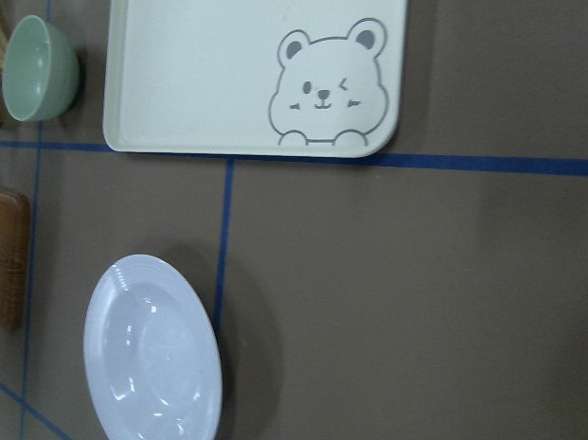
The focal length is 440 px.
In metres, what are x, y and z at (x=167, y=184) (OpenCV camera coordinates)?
(-0.140, -0.039, 0.484)

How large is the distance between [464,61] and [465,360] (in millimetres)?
205

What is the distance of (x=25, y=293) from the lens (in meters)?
0.677

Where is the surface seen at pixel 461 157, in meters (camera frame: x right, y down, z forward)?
(0.115, -0.043, 0.299)

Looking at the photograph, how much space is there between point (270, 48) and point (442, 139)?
18.5 cm

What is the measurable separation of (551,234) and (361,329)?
0.494ft

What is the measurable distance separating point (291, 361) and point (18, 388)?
1.795 ft

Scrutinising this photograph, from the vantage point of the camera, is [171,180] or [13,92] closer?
[171,180]

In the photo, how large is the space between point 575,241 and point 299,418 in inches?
9.98

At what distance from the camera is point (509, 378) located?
0.915 ft

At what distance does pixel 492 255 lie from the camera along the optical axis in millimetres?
286

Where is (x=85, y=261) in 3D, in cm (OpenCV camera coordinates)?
(-27.5, 5.5, 57.9)

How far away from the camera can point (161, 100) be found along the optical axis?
48.8 centimetres

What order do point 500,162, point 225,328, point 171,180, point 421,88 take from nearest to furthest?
point 500,162
point 421,88
point 225,328
point 171,180

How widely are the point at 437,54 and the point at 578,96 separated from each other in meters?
0.095

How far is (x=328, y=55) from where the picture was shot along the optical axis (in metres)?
0.362

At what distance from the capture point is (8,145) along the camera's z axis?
0.725 meters

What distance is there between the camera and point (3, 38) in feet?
2.395

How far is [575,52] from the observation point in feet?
0.861

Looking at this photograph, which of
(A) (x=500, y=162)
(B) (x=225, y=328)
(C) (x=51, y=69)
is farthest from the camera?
(C) (x=51, y=69)

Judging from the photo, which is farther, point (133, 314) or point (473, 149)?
point (133, 314)

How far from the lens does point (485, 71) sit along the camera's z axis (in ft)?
0.957

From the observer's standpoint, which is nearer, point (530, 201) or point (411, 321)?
point (530, 201)
